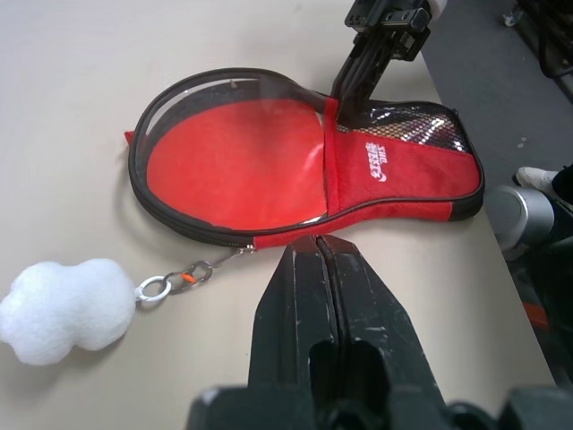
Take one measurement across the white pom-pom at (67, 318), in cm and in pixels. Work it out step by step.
True span ~ 4.5 cm
Endpoints: (64, 266), (69, 350)
Span in pixels = sqrt((69 - 64)**2 + (350 - 266)**2) = 84 px
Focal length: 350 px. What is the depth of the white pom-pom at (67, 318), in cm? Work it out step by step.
Depth = focal length * true span / span in pixels = 350 * 4.5 / 84 = 18.8 cm
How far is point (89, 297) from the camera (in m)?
0.191
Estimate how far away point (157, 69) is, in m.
0.360
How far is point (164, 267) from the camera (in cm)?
23.8
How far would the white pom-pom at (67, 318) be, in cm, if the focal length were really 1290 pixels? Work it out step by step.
Depth = focal length * true span / span in pixels = 1290 * 4.5 / 84 = 69.1 cm
